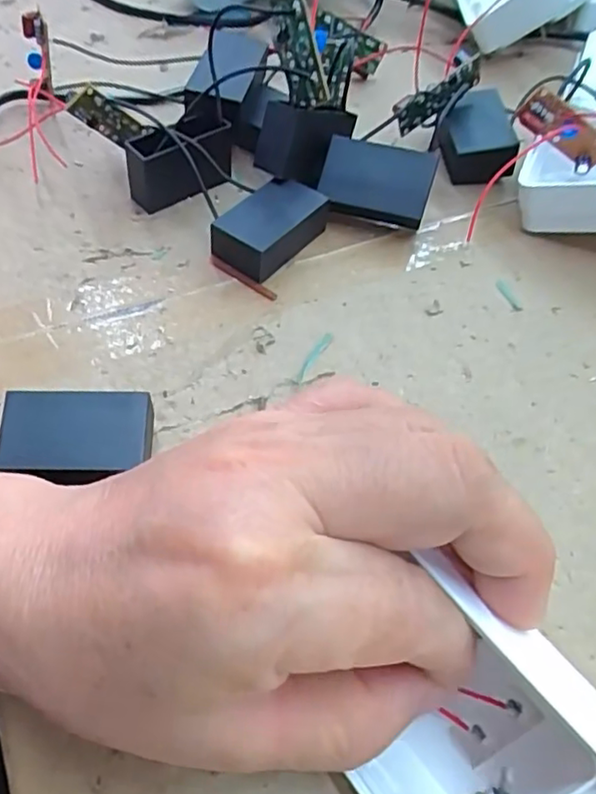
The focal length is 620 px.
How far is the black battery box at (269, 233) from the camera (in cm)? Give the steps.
Edge pixels: (224, 264), (313, 189)
Actual size ≈ 5.1 cm
Size in pixels = √((313 − 224)² + (264 − 189)²) = 116 px
Distance = focal length × actual size ÷ size in pixels = 620 × 5.1 ÷ 116 = 27.3 cm
